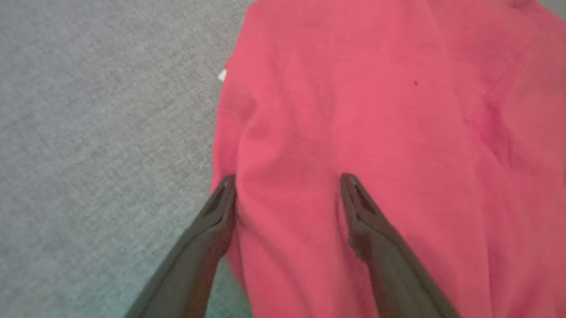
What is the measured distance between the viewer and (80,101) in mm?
106

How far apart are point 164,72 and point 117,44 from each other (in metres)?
0.026

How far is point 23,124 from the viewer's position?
9.8 centimetres

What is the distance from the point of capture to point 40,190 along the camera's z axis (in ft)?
0.303

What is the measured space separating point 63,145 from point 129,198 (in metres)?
0.034

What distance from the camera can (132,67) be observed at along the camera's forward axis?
11.6 centimetres

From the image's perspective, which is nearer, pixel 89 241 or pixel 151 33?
pixel 89 241

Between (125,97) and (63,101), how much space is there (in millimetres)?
24

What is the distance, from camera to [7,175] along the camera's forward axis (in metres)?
0.091

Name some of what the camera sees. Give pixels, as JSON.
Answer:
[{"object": "red fabric", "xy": [398, 120]}]

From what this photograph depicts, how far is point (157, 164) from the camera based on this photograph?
0.106 meters

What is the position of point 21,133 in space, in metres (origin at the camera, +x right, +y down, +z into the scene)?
(-0.103, -0.010, 0.097)

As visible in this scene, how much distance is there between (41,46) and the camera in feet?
0.362

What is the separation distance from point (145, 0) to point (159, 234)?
4.65 inches

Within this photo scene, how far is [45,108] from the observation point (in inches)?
4.02

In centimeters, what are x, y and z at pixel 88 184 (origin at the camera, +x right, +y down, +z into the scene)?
(-7.4, 1.0, 9.6)

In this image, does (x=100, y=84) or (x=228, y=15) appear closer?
(x=100, y=84)

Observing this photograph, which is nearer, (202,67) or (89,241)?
(89,241)
